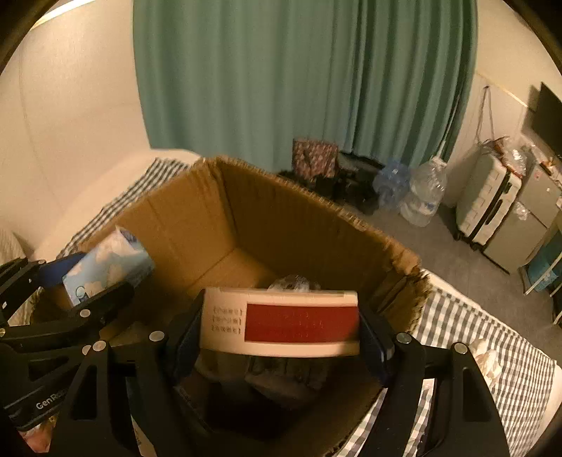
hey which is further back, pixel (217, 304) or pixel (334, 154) pixel (334, 154)
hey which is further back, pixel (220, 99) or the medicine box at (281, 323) pixel (220, 99)
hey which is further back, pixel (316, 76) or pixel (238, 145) pixel (316, 76)
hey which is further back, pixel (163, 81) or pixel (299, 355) pixel (163, 81)
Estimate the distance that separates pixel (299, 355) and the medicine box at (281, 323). 0.6 inches
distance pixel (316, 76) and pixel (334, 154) 23.4 inches
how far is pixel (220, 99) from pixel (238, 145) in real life 9.2 inches
